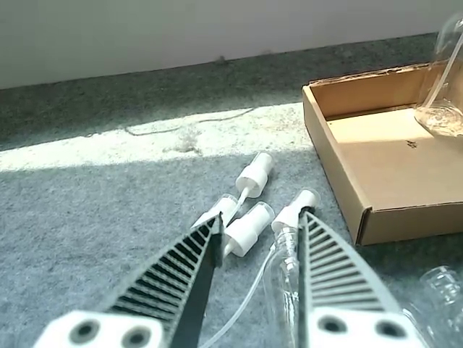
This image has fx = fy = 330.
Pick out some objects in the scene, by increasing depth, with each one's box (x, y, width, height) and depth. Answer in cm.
clear plastic bottle: [420, 266, 43, 81]; 20.4 cm
clear plastic bottle: [263, 227, 36, 121]; 22.4 cm
brown cardboard box: [303, 65, 160, 179]; 26.5 cm
clear plastic bottle: [415, 12, 48, 125]; 30.7 cm

